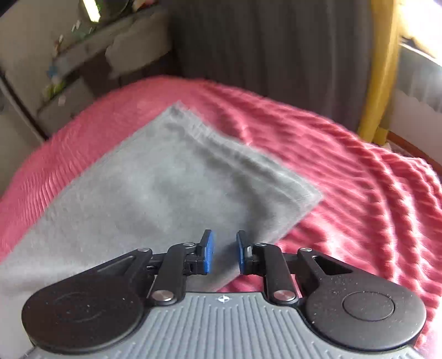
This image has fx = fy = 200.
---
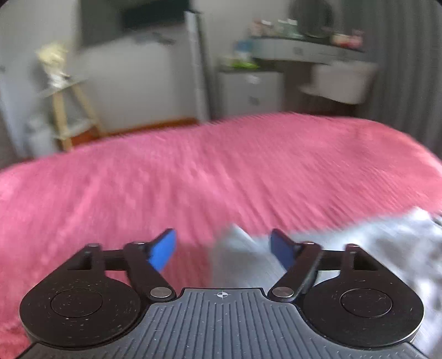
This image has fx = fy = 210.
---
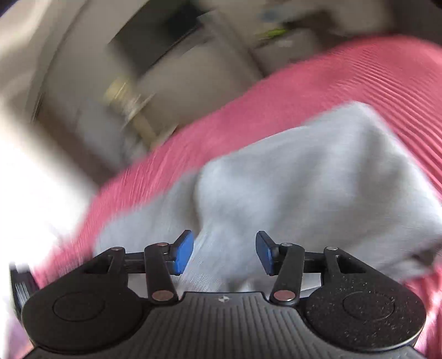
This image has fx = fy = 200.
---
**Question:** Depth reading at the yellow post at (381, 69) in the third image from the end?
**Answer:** approx. 46.8 cm

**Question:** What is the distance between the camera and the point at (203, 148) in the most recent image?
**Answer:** approx. 57.5 cm

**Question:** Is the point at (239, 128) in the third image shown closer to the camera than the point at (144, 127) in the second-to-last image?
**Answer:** yes

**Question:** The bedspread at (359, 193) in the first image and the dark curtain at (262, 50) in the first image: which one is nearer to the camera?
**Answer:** the bedspread

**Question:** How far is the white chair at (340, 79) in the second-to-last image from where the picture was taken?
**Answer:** approx. 99.1 cm

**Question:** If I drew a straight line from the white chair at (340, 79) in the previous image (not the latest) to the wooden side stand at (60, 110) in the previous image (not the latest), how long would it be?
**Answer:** approx. 203.5 cm

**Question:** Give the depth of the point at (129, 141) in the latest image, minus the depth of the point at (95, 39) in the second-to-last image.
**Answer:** 116.8 cm

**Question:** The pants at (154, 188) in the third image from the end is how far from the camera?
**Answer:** approx. 23.7 cm

